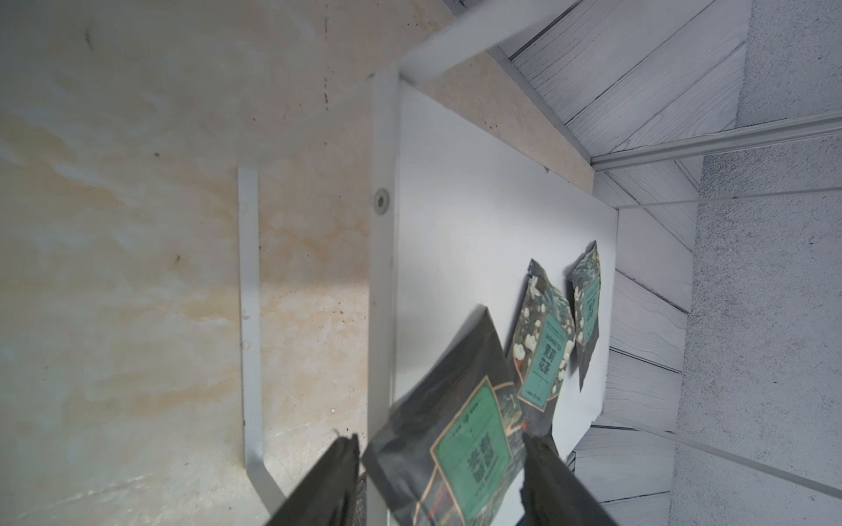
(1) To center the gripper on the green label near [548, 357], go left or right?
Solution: Right.
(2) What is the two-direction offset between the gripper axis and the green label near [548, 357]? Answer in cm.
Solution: 6.8 centimetres right / 2.7 centimetres down.
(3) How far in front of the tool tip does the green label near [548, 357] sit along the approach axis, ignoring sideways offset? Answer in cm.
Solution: 7.2 centimetres.
